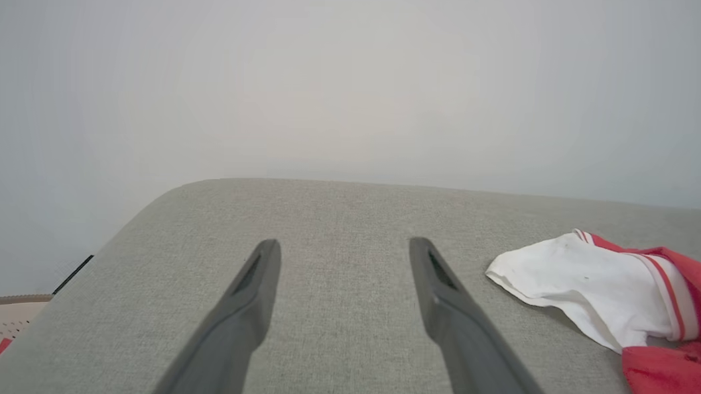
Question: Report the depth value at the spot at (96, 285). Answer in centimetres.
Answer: About 28.5 centimetres from the camera.

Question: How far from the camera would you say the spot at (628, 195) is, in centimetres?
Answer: I'd estimate 61.1 centimetres.

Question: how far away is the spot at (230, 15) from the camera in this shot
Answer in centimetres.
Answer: It's 45.5 centimetres away.

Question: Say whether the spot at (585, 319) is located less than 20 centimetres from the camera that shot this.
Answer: Nope.

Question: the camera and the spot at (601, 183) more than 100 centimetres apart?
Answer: Nope.

